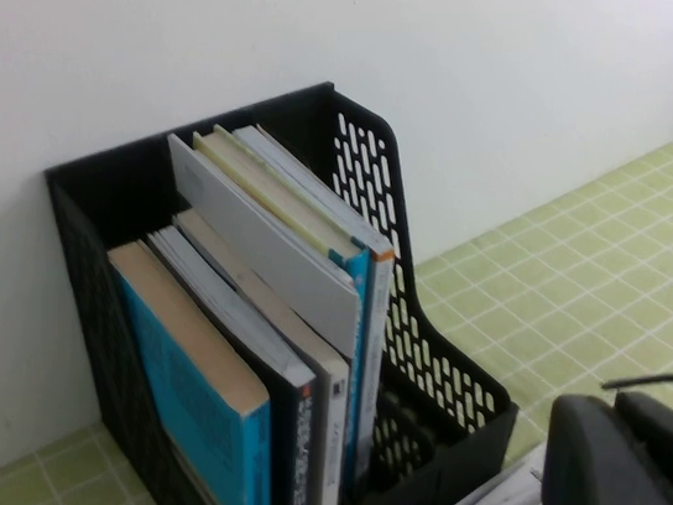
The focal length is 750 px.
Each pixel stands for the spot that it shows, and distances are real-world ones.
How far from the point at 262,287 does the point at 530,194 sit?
0.571 metres

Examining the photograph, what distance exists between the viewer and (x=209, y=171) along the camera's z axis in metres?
0.484

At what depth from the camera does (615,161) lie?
1038 millimetres

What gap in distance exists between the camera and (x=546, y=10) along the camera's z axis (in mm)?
769

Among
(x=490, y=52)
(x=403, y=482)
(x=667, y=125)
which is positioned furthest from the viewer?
(x=667, y=125)

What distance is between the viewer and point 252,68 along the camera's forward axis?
58.0 centimetres

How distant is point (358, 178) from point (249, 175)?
15.3cm

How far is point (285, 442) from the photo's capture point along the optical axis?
421mm

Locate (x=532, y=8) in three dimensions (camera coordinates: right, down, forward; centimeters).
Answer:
(19.3, -24.1, 75.3)

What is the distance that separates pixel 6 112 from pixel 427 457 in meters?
0.397

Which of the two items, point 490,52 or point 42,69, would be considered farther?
point 490,52

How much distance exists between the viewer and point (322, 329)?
0.423m

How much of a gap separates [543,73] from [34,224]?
55.4cm

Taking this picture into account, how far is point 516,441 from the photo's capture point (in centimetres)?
68.2

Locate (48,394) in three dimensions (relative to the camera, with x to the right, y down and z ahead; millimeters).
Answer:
(-238, 117, 620)

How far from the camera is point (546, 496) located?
0.393 feet

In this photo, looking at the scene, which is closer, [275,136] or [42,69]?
[42,69]

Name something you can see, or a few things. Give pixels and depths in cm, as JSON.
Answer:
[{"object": "holder", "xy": [418, 326], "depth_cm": 65.9}]
